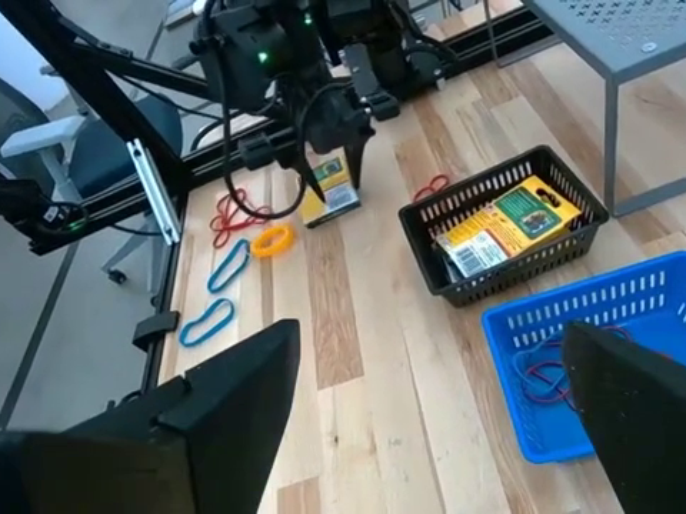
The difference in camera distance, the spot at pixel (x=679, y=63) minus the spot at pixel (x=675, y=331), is 16.5 centimetres.
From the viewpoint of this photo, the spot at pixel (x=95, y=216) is 77.1 centimetres away.
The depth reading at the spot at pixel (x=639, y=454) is 7.4 centimetres.
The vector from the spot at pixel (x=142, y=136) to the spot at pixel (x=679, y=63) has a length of 68.3 centimetres.
